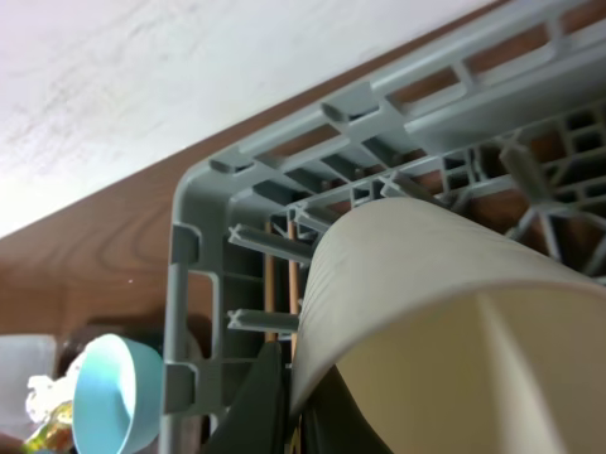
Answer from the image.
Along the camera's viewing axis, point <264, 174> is 29.0 centimetres out.
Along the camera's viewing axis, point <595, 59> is 18.8 centimetres out.
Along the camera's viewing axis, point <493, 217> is 24.5 centimetres out.
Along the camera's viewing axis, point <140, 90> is 37.9 centimetres out.
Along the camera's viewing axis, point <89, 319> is 53.7 centimetres out.
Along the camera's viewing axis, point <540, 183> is 20.0 centimetres out.
